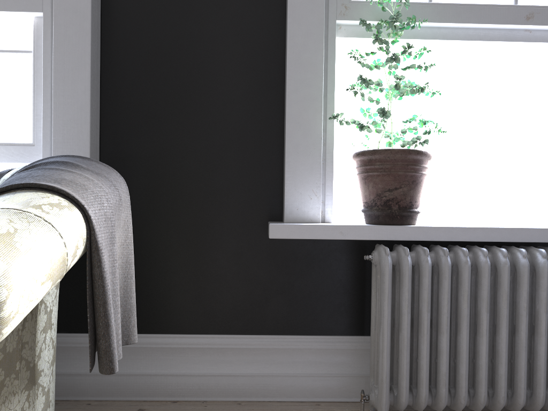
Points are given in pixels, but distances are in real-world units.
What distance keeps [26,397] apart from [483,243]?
2146 mm

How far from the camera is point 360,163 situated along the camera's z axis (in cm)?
222

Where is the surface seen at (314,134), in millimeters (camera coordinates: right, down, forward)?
(195, -390, 2289)

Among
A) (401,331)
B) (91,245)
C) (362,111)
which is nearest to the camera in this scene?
(91,245)

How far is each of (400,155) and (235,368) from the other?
52.3 inches

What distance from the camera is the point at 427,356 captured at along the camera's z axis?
6.80ft

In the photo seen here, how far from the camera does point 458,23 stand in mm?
2327

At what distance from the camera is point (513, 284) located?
2.17m

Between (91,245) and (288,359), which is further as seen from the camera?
(288,359)

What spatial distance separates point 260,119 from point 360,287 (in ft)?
3.30

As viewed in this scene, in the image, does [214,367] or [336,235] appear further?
[214,367]

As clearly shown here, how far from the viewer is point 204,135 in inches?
95.0

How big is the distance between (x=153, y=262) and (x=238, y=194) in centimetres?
56

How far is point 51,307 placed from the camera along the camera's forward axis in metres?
1.40

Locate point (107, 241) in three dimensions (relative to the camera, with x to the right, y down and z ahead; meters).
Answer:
(-0.41, 0.07, 1.17)

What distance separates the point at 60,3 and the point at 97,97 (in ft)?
1.48

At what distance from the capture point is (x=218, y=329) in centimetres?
243

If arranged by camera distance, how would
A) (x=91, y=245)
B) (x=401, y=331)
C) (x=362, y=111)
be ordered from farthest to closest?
(x=362, y=111) > (x=401, y=331) > (x=91, y=245)

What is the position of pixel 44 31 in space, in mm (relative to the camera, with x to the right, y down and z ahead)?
(-1101, -877, 2273)

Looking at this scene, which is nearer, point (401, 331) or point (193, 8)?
point (401, 331)

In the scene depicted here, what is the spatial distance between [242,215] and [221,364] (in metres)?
0.77

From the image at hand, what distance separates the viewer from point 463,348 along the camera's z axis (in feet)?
6.82

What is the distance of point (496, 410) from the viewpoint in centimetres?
213
